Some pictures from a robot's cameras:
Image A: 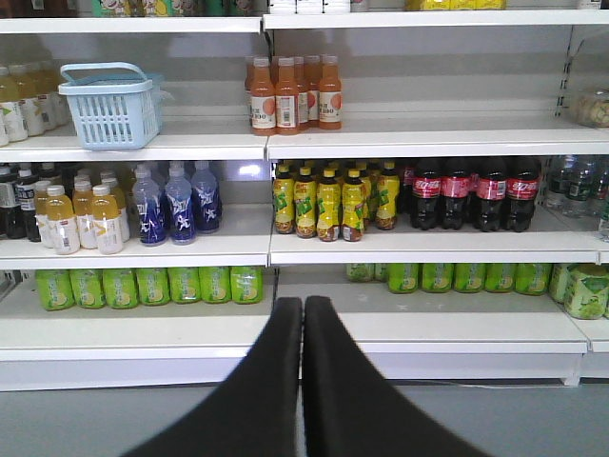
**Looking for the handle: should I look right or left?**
left

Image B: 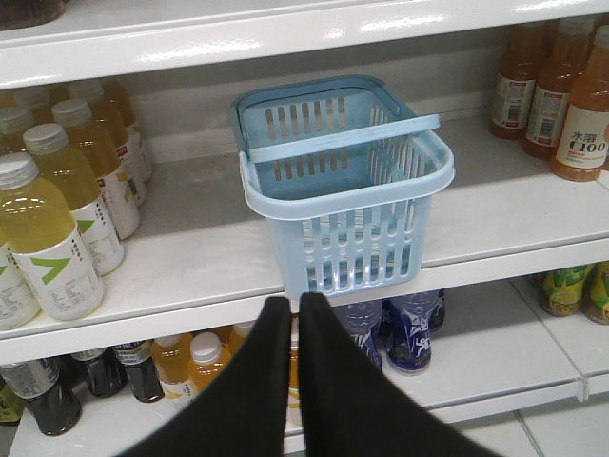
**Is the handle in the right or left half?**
right

